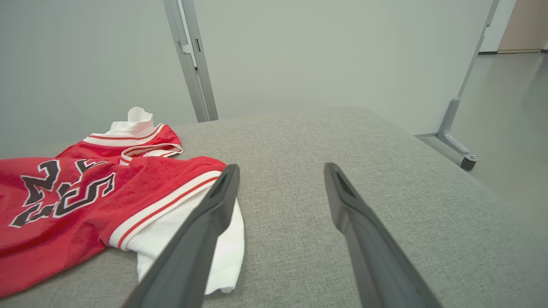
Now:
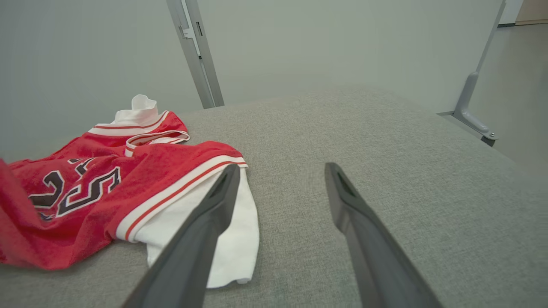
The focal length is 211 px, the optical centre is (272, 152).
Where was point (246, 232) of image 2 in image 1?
[232, 244]
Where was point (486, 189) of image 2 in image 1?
[455, 210]
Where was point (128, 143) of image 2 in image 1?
[123, 154]
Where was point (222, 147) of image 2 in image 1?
[214, 163]
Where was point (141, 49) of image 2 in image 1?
[140, 61]
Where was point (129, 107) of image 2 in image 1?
[125, 118]
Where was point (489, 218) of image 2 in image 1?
[456, 237]
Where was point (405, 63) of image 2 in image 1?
[391, 87]
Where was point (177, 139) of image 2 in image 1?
[170, 152]
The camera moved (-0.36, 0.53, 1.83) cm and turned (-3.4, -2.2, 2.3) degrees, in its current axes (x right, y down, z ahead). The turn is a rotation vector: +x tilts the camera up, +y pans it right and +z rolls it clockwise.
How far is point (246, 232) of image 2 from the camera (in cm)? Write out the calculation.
In image 1: (232, 244)
Lens distortion: small
Corrected for the turn = (232, 244) rotated by (3.4, 2.2, -2.3) degrees = (245, 230)
Parallax in y = 230 - 232 = -2 px, too small to triangulate
Estimated depth ≈ 17.8 cm
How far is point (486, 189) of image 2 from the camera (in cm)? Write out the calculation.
In image 1: (455, 210)
Lens distortion: too large to triangulate
Estimated depth ≈ 20.8 cm
